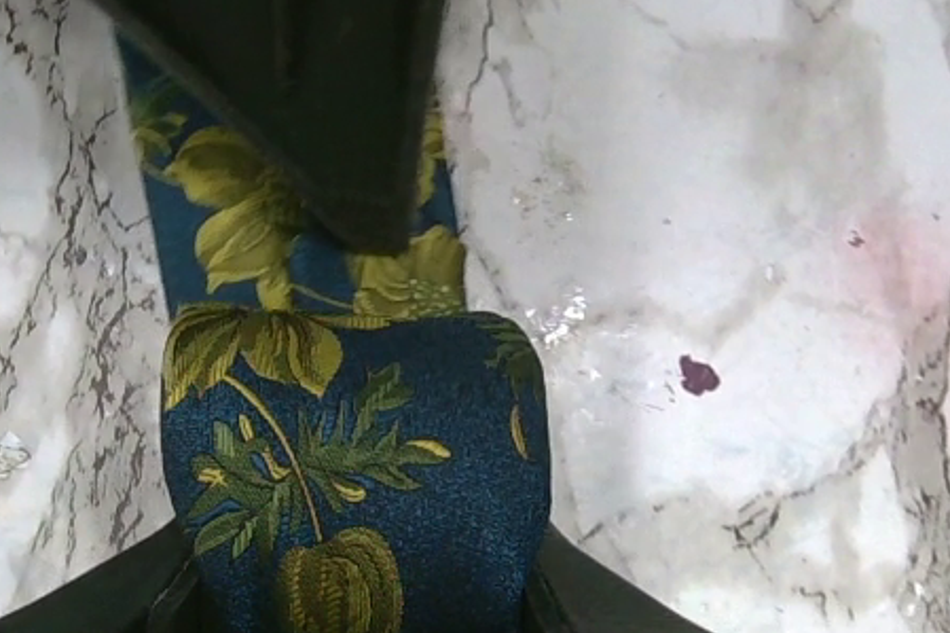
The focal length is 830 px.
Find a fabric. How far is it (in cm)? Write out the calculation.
Position in the image: (358, 443)
Endpoints: (164, 439), (543, 401)
Apparent size = √((543 - 164)² + (439 - 401)²) = 381 px
True size ≈ 4.6 cm
Depth = focal length · true size / apparent size = 830 · 4.6 / 381 = 10.0 cm
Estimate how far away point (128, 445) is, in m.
0.16
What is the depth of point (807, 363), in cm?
18.1
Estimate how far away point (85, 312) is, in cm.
16.4
